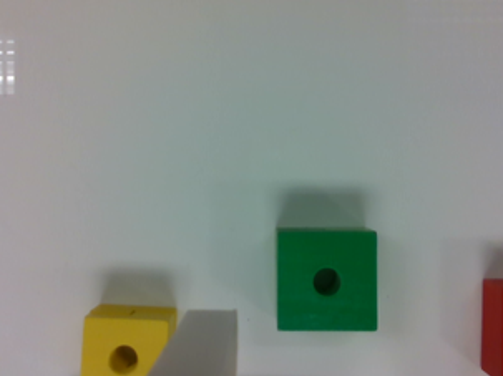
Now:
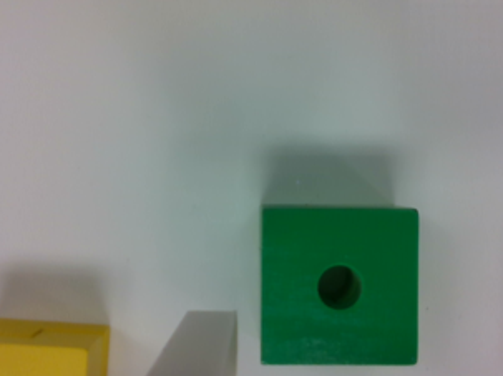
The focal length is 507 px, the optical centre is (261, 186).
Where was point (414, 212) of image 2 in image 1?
[374, 234]
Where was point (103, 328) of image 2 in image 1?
[173, 309]
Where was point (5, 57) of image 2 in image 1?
[108, 132]
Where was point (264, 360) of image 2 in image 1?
[280, 327]
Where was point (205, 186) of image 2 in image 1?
[238, 215]
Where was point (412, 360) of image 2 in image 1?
[374, 327]
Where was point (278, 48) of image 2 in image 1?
[286, 124]
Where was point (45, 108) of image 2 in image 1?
[134, 165]
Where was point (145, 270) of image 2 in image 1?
[199, 271]
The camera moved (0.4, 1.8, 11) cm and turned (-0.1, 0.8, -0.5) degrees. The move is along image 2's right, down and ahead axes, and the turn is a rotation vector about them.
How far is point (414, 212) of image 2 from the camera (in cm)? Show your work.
In image 1: (374, 234)
Lens distortion: small
Without the rotation = (374, 234) rotated by (0.1, -0.8, 0.5) degrees = (366, 234)
Parallax in x = 366 − 414 = -48 px
Pixels from centre = 366 − 261 = 105 px
Depth = (focal length × move right − pixels from centre × move ahead) / parallax = (507 × 0.4 − 105 × 11) / (-48) = (202.8 − 1155) / (-48) = -952.2 / (-48) = 19.8 cm
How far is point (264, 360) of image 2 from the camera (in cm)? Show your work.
In image 1: (280, 327)
Lens distortion: small
Without the rotation = (280, 327) rotated by (0.1, -0.8, 0.5) degrees = (272, 326)
Parallax in y = 326 − 360 = -34 px
Pixels from centre = 326 − 186 = 140 px
Depth = (focal length × move down − pixels from centre × move ahead) / parallax = (507 × 1.8 − 140 × 11) / (-34) = (912.6 − 1540) / (-34) = -627.4 / (-34) = 18.5 cm
